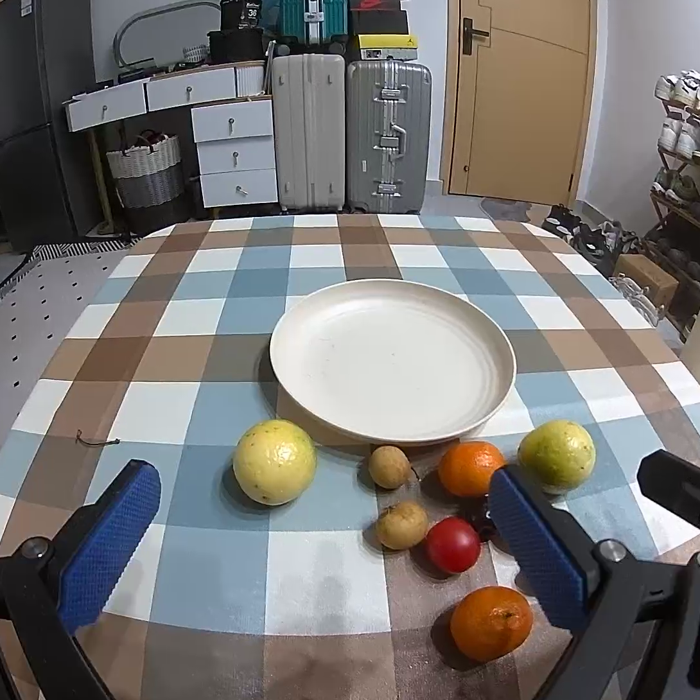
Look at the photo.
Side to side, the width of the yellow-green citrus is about 50 millimeters.
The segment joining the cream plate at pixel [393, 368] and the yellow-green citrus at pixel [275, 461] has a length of 149 millimeters.
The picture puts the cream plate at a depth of 322 millimeters.
